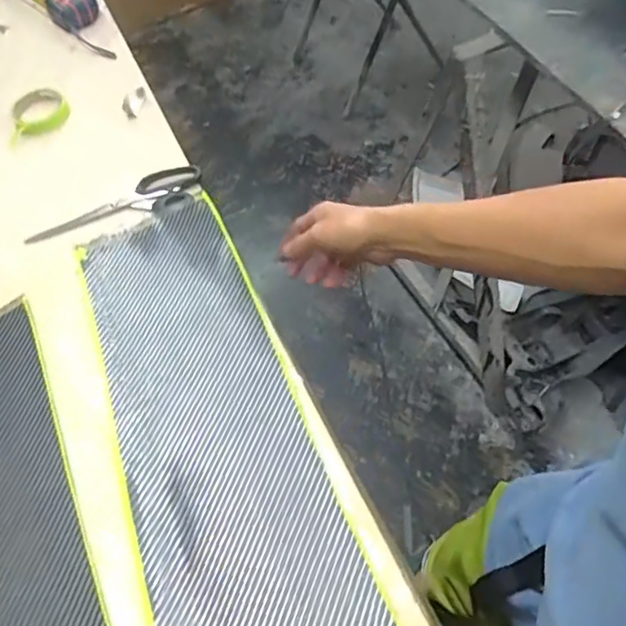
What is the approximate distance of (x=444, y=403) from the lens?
58.09 inches

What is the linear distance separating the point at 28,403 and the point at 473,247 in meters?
0.498

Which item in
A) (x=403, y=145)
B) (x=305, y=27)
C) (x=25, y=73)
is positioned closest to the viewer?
(x=25, y=73)

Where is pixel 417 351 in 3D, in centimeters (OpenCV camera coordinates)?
(28.2, 10.4, 155.1)

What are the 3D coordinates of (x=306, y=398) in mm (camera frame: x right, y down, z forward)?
(-6, 87, 580)

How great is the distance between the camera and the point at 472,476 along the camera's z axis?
1.365m

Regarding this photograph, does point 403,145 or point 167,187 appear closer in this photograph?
point 167,187

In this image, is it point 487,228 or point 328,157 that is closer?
point 487,228

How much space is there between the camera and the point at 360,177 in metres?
1.905

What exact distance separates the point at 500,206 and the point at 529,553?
0.302m

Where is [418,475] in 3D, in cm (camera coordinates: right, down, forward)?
(25.3, 38.9, 137.9)

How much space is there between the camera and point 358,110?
2033mm

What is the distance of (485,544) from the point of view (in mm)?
607

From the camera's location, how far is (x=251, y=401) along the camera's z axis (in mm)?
586

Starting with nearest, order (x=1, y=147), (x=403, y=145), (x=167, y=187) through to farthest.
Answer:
(x=167, y=187), (x=1, y=147), (x=403, y=145)

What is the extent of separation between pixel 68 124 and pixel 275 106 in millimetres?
1368

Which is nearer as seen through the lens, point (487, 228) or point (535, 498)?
point (487, 228)

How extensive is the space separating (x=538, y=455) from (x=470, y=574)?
844 millimetres

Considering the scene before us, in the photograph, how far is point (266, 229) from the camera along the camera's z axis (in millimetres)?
1845

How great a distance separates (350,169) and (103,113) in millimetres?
1142

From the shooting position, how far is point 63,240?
0.732m

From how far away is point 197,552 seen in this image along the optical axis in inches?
20.26

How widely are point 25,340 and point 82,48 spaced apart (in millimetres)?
549
